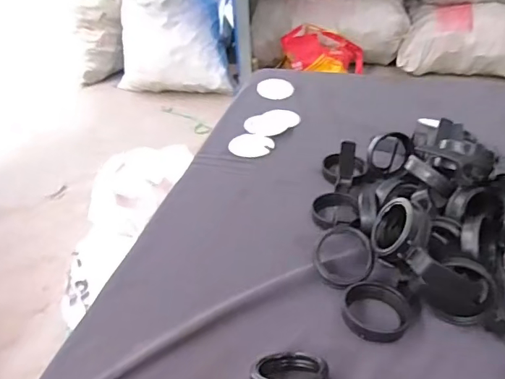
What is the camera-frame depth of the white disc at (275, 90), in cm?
103.7
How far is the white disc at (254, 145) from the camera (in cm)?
82.1
